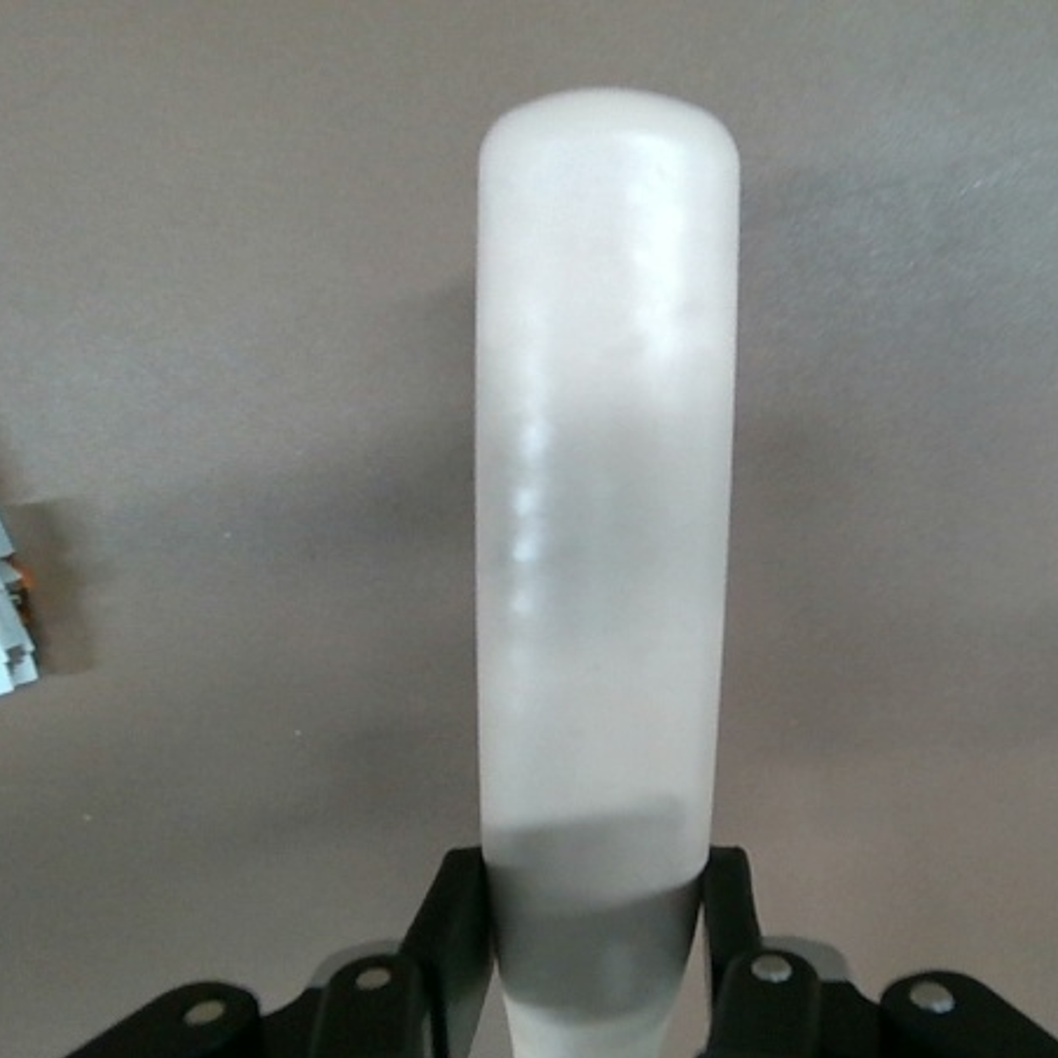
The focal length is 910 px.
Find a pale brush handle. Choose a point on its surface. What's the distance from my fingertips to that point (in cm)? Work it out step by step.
Where the fingertips would meet: pixel (594, 895), depth: about 16.4 cm
Pale brush handle: pixel (609, 186), depth: about 11.1 cm
Forward = object depth - fingertip depth = 11.1 - 16.4 = -5.3 cm
Right of the fingertips: about 0.5 cm
Down from the fingertips: about -10.6 cm
Straight-line distance = sqrt(forward^2 + right^2 + down^2) = sqrt((-5.3)^2 + 0.5^2 + (-10.6)^2) = 11.9 cm
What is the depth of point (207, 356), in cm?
23.7
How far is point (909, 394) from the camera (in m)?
0.227
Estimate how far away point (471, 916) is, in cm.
13.9
